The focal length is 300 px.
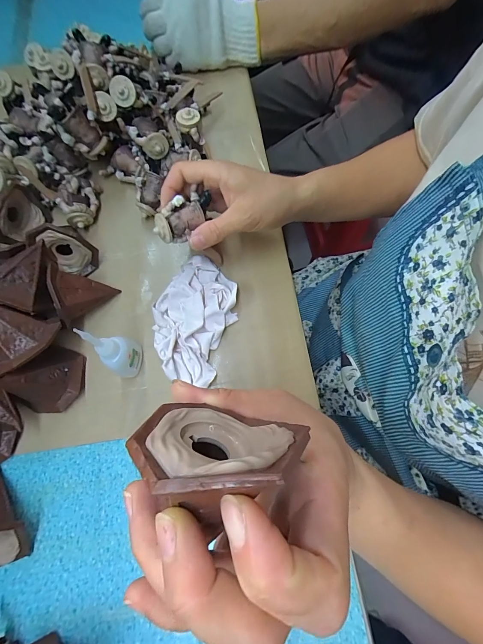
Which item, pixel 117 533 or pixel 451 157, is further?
pixel 117 533

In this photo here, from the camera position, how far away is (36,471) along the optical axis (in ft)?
0.91

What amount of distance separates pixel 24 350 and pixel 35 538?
6.41 inches

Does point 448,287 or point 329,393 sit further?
point 329,393

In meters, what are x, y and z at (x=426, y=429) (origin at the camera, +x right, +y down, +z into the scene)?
(0.119, 0.069, 0.194)

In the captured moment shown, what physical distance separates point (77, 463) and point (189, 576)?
24.3cm

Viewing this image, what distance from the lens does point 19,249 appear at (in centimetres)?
29.9

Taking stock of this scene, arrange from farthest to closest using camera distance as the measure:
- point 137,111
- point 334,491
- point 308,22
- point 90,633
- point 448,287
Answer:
point 308,22 → point 137,111 → point 90,633 → point 448,287 → point 334,491

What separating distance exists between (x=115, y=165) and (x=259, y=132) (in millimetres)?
191

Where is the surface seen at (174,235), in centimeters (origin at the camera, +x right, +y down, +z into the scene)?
(-6.3, -8.1, 28.3)

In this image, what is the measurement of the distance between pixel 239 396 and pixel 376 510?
111 mm

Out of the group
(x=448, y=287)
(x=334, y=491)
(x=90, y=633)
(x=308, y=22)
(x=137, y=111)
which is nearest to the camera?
(x=334, y=491)

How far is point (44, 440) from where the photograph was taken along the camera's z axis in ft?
0.93

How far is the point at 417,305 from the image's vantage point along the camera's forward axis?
0.23 meters

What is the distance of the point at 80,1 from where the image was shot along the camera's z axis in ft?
1.81

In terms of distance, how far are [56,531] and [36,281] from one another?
224 mm

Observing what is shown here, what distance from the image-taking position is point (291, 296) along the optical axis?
327mm

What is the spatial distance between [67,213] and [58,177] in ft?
0.12

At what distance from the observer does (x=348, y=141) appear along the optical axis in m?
0.59

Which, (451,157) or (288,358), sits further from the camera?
(288,358)

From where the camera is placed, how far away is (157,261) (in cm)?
34.4

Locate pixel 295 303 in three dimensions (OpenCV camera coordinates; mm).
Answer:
(58, -20, 325)

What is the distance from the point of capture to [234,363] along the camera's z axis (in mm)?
305
